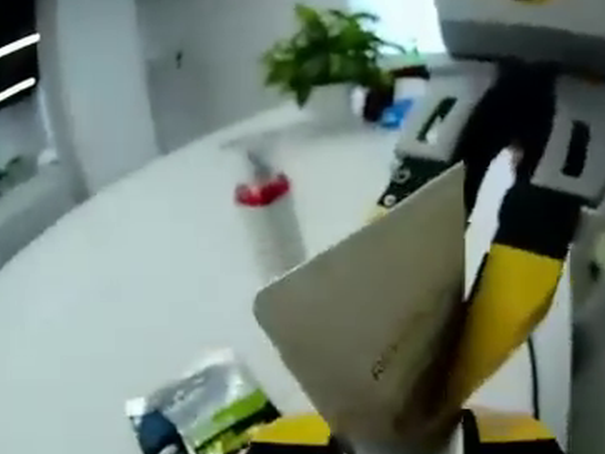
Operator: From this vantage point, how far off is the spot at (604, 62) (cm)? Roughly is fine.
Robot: 8
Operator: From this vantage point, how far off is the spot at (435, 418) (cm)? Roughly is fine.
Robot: 8
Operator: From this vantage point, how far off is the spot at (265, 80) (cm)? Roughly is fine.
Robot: 96
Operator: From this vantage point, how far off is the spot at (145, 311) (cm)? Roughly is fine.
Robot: 39
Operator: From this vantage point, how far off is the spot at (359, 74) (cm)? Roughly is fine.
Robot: 87
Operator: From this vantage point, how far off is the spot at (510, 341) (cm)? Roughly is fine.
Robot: 7
